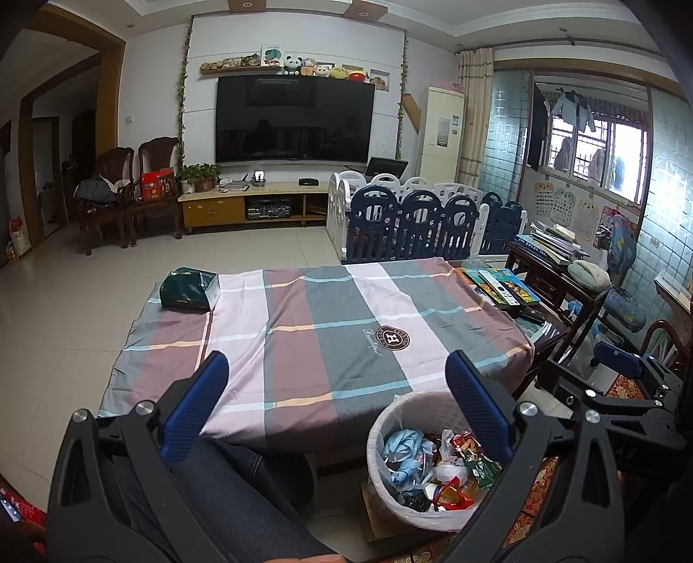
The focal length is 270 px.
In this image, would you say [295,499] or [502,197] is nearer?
[295,499]

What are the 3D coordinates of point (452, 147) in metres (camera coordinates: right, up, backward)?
(1.312, 1.462, -2.502)

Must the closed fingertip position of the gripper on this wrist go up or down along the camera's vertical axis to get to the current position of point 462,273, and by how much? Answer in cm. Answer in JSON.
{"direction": "up", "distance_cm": 5.3}

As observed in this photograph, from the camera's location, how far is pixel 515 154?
220.5 cm

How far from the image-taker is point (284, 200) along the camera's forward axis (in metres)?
2.494

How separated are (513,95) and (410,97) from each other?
127.1 centimetres

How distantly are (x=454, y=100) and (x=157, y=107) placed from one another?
3253 mm

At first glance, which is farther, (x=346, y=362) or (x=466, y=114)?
(x=466, y=114)

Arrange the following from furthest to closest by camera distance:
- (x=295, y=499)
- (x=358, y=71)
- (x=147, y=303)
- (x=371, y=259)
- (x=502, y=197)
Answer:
(x=502, y=197) > (x=358, y=71) > (x=371, y=259) > (x=147, y=303) > (x=295, y=499)

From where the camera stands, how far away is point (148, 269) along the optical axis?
5.834 ft

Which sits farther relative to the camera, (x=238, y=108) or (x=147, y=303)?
(x=238, y=108)

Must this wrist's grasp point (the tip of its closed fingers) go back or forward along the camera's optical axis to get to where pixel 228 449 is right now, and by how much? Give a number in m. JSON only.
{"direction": "forward", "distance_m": 0.189}

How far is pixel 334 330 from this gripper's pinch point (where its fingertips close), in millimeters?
497

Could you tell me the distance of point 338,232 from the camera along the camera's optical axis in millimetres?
2123

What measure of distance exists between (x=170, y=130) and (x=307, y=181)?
1683 mm

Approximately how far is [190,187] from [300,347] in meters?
2.406

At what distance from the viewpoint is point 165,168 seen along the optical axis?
229.8 cm

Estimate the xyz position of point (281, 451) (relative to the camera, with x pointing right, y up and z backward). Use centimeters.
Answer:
(-9.7, -31.1, -39.9)

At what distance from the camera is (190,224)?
2.286 m

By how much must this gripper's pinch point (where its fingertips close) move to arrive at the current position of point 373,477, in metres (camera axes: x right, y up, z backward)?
(0.056, -0.257, -0.177)

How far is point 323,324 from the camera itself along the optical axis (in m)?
0.638

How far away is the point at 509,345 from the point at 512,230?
2.127 metres

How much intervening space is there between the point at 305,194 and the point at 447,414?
2400 mm

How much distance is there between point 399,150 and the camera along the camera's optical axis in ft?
9.479

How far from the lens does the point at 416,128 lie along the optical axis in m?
2.807

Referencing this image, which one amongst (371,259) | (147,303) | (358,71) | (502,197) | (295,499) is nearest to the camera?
(295,499)

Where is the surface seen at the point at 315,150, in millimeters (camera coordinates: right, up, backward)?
(-216, 1388, -2638)
